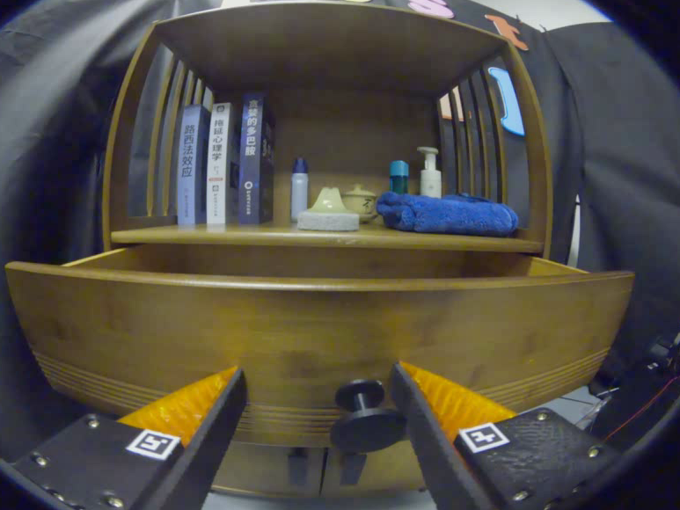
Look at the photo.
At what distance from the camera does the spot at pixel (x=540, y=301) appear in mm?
153
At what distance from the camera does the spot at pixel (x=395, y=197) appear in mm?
415
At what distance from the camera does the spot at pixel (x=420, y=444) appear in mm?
87
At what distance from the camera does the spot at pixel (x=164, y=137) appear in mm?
398
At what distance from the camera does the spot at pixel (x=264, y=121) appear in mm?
443
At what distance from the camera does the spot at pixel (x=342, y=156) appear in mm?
604
